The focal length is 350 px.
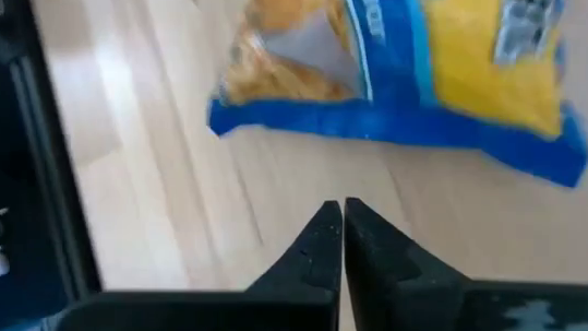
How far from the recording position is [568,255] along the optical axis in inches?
3.93

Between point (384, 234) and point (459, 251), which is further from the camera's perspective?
point (459, 251)

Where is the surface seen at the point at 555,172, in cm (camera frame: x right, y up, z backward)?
(7.6, -0.2, -10.0)

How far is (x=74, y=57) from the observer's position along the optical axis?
0.200m

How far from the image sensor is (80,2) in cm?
19.6

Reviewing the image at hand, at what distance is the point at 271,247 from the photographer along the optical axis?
0.480 ft

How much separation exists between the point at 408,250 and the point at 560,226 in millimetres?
64

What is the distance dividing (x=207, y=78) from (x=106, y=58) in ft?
0.230

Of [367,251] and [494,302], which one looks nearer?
[494,302]

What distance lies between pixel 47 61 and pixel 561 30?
25.2cm

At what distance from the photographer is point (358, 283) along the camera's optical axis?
0.089 metres

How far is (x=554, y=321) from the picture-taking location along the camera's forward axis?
1.44 inches

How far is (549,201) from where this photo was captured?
0.335 feet

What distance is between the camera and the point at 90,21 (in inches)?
7.60

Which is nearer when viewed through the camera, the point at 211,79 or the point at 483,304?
the point at 483,304

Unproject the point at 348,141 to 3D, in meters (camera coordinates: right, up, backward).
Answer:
(0.020, 0.009, -0.130)
